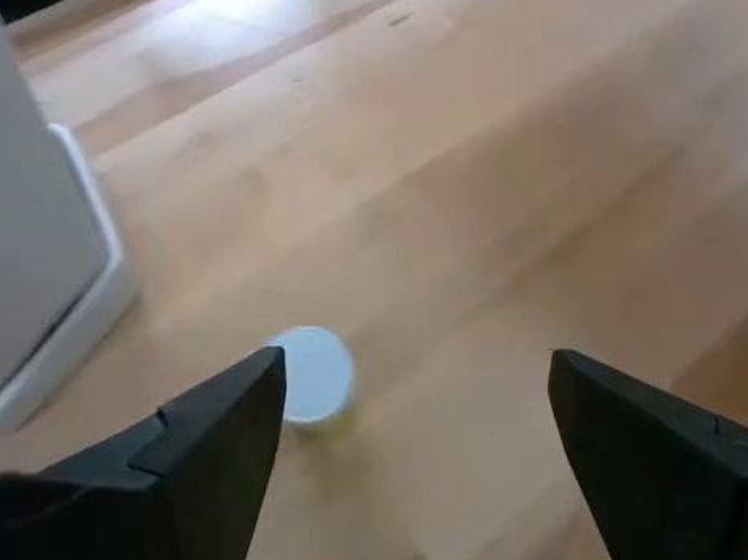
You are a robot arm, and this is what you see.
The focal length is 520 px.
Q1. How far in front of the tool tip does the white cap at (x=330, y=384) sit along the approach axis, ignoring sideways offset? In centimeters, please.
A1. 2.5 cm.

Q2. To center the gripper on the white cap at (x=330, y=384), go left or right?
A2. Left.

